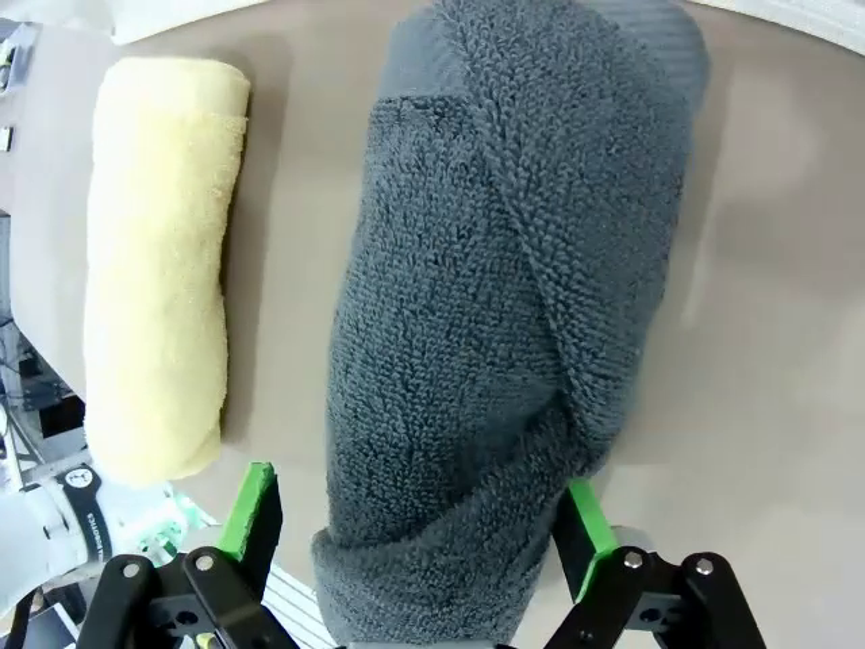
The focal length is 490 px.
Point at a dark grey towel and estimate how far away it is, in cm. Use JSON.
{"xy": [500, 311], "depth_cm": 10.6}
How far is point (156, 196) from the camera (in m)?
0.19
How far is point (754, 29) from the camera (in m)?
0.12
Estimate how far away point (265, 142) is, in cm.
22.2
